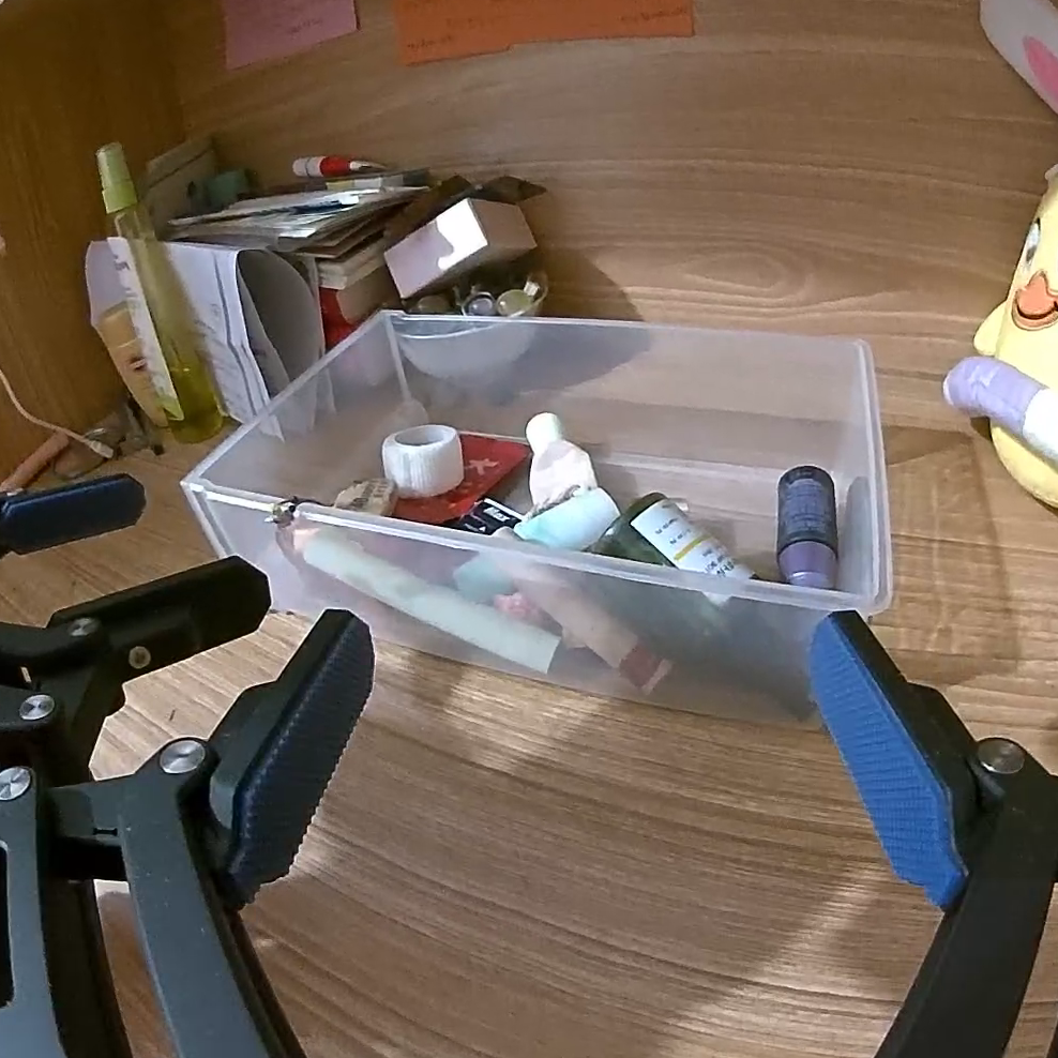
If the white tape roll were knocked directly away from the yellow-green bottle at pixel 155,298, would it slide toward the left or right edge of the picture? right
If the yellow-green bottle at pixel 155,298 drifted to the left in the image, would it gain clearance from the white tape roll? yes
